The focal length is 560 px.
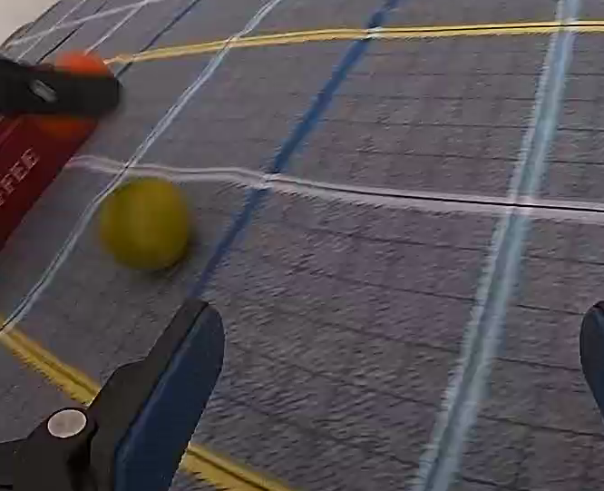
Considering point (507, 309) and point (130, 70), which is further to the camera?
point (130, 70)

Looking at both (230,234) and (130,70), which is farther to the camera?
(130,70)

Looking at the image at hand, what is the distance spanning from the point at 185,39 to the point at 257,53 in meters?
0.094

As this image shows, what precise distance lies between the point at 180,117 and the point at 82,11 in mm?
420

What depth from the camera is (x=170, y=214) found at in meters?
0.207

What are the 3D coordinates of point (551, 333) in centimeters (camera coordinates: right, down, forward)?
(6.5, 2.5, 13.7)

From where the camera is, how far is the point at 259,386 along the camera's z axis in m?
0.166

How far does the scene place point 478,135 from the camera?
0.196 meters

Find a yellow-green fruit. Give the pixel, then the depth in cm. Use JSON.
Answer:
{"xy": [144, 221], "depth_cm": 20.3}

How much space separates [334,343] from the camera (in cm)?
16.6

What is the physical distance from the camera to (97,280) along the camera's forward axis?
23.4 centimetres

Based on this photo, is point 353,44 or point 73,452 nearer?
point 73,452

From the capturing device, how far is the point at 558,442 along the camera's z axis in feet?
0.388

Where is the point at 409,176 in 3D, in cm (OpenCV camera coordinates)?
(3.9, -2.5, 19.8)

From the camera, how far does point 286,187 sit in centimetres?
22.1

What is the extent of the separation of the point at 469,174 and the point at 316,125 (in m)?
0.080

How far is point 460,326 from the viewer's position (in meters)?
0.151
